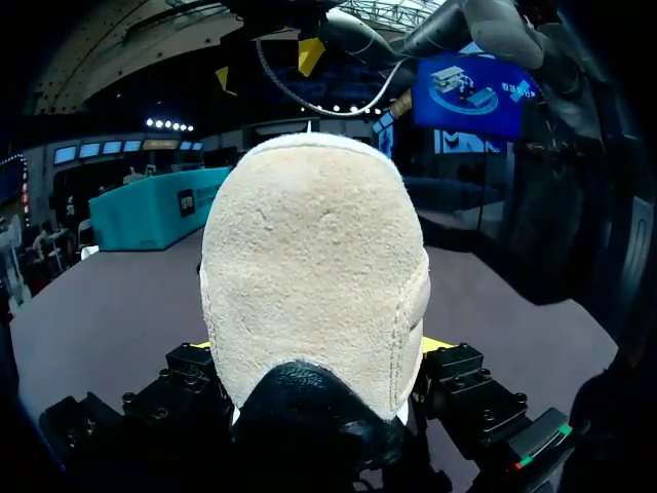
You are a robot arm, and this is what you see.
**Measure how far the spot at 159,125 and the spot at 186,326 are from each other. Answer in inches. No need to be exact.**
217

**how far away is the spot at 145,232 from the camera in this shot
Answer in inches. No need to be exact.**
12

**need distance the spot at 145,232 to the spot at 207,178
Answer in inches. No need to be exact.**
9

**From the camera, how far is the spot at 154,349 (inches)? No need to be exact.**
5

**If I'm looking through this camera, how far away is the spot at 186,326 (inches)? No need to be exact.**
6

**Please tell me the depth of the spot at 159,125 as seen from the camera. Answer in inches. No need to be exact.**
124

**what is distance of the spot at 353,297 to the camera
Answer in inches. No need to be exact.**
2

